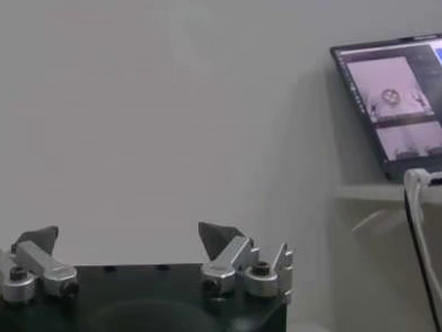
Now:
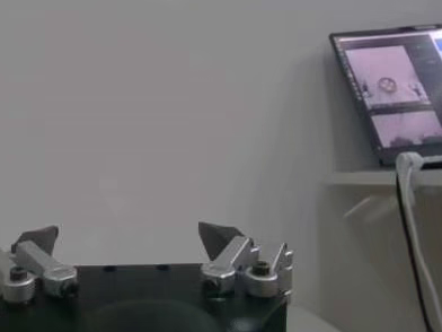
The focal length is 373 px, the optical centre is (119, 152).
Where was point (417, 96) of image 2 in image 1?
[421, 107]
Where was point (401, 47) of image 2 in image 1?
[403, 58]
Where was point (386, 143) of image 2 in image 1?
[392, 157]
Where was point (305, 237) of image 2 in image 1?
[314, 251]
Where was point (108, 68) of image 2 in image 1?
[112, 90]
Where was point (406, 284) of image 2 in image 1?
[419, 295]
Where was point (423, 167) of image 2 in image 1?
[431, 183]
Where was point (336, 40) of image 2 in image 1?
[337, 53]
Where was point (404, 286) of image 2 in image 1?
[416, 297]
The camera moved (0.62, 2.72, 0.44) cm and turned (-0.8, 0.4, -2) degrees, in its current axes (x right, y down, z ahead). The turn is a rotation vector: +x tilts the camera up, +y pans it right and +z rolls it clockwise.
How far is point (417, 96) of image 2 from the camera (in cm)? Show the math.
In image 1: (421, 107)
Lens distortion: too large to triangulate
Depth by eye ≈ 61.2 cm
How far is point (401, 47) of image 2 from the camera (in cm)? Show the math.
In image 1: (403, 58)
Lens distortion: small
Without the rotation = (403, 58) rotated by (0.8, -0.4, 2) degrees = (403, 63)
Disparity in y = 63 − 47 = 16 px
Pixels from centre = 63 − 152 = -89 px
Depth = (focal length × move down − pixels from centre × move ahead) / disparity = (373 × 2.72 − (-89) × 0.44) / 16 = (1014.56 − (-39.16)) / 16 = 1053.72 / 16 = 65.9 cm
